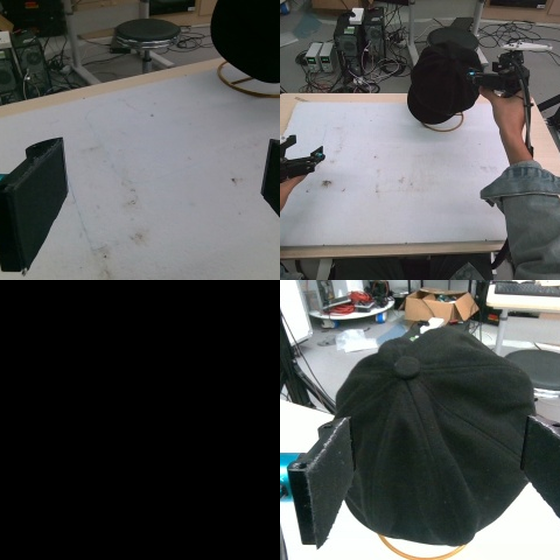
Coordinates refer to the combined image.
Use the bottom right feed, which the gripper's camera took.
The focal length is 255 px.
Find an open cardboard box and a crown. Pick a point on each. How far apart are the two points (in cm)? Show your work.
Open cardboard box: at (439, 303), depth ≈ 232.1 cm
Crown: at (435, 425), depth ≈ 18.6 cm
Difference across the image ≈ 109.2 cm
Depth difference = 232.1 - 18.6 = 213.5 cm
Total distance = √(difference across the image² + depth difference²) = √(109.2² + 213.5²) = 239.8 cm
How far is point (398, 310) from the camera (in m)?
3.036
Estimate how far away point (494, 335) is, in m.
2.364
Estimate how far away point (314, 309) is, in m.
2.657
